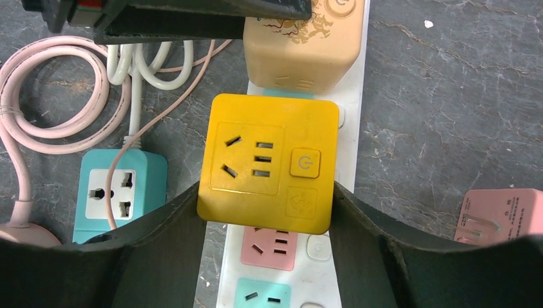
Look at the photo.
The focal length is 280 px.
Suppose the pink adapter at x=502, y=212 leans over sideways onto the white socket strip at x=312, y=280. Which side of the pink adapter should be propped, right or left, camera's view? Left.
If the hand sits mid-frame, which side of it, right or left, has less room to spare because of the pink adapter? Right.
